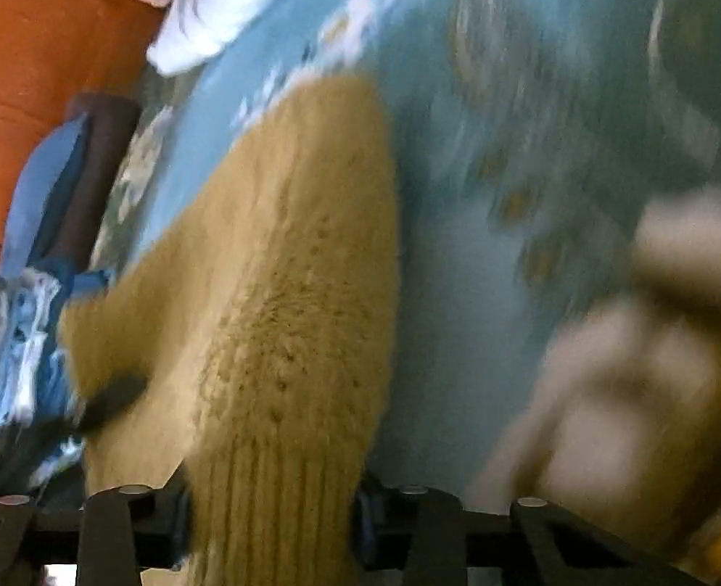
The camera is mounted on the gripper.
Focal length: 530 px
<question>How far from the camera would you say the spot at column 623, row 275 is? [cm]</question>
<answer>14.5 cm</answer>
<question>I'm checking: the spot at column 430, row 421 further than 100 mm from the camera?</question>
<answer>Yes</answer>
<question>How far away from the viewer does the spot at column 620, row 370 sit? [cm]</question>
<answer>13.6 cm</answer>
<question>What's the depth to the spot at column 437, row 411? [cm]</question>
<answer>18.3 cm</answer>
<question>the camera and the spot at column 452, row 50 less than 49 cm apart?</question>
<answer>Yes</answer>
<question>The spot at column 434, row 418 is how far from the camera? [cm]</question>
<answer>18.3 cm</answer>
